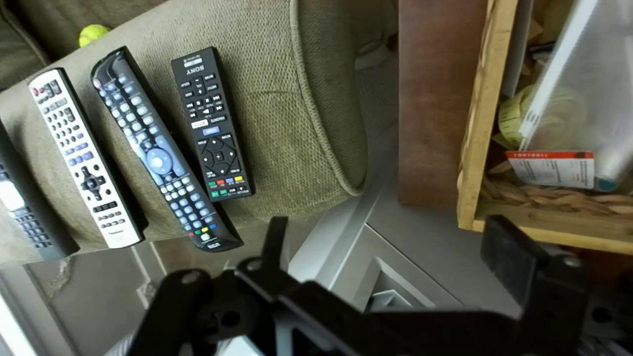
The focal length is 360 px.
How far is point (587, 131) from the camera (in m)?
0.316
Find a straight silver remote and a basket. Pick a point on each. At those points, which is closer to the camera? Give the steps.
Straight silver remote: pixel (85, 161), depth ≈ 37.7 cm
Basket: pixel (486, 114), depth ≈ 27.0 cm
Compare the depths: 27.0 < 37.7
Closer: basket
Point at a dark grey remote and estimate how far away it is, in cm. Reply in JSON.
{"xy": [29, 207], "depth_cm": 43.7}
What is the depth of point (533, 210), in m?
0.322
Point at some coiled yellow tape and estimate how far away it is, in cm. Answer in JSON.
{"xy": [512, 116], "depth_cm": 31.6}
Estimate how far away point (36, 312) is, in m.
1.022
